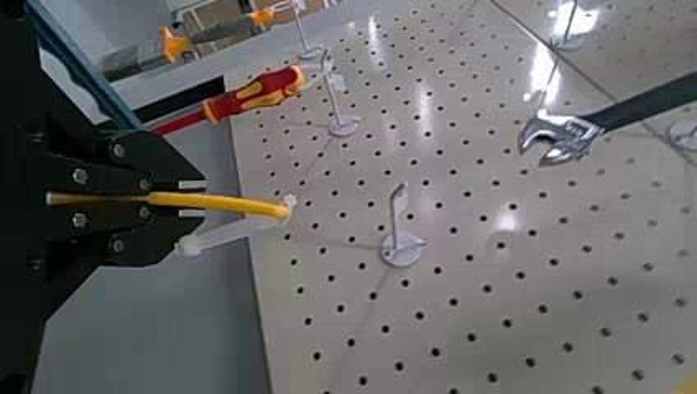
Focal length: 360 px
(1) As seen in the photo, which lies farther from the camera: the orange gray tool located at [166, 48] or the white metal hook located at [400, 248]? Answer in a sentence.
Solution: The more distant is the orange gray tool.
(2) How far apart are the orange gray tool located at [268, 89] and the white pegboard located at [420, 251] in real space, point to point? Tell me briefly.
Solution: 20.3 centimeters
